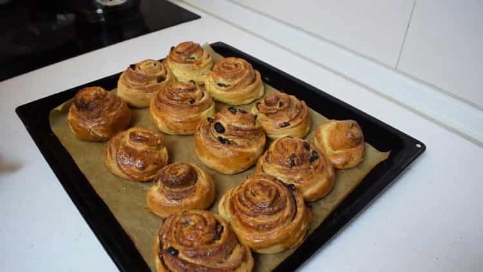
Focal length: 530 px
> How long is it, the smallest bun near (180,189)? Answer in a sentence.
Based on the photo, the length of the smallest bun near (180,189) is estimated at 7.9 centimeters.
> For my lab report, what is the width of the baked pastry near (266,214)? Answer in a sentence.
In reality, the baked pastry near (266,214) is 9.8 centimeters wide.
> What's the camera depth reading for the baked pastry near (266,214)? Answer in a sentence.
Along the camera's viewing axis, the baked pastry near (266,214) is 56.7 centimeters out.
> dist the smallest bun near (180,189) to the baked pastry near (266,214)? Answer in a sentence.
Between the smallest bun near (180,189) and the baked pastry near (266,214), the distance is 11.1 centimeters.
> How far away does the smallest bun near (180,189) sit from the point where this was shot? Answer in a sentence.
From where the picture was taken, the smallest bun near (180,189) is about 61.6 centimeters away.
